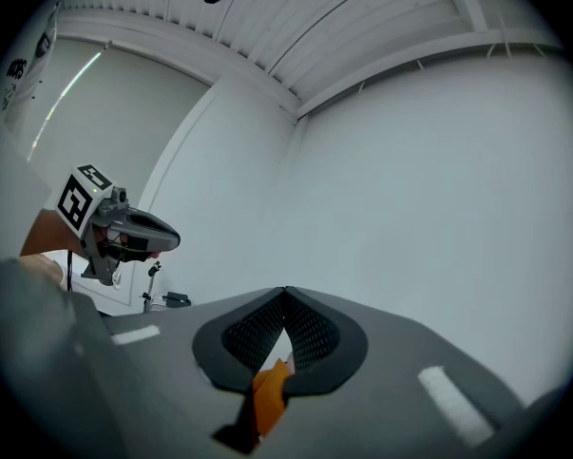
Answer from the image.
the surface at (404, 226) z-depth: 1.6 ft
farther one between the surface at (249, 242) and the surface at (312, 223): the surface at (249, 242)
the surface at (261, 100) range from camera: 4.0 ft
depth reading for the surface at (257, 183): 4.3 ft
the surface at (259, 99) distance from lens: 4.0 ft
